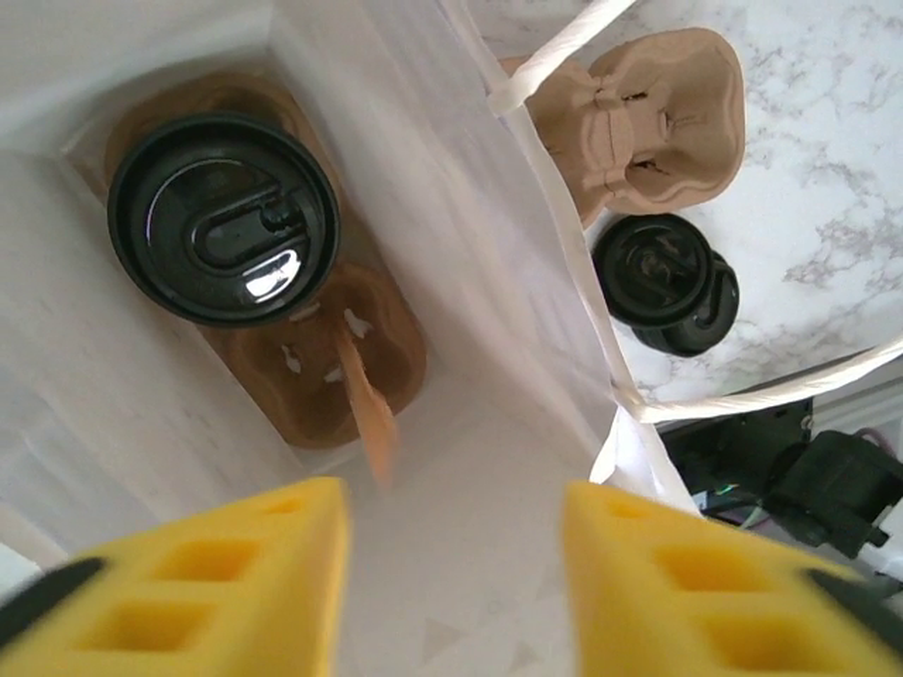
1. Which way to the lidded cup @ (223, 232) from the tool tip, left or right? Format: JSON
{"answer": "left"}
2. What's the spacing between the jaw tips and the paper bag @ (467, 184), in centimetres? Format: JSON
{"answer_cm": 8.6}
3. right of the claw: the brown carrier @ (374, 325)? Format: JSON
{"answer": false}
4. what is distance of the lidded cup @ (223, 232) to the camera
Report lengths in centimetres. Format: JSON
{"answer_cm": 21.2}
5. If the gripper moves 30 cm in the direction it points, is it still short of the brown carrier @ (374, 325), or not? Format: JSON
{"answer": false}
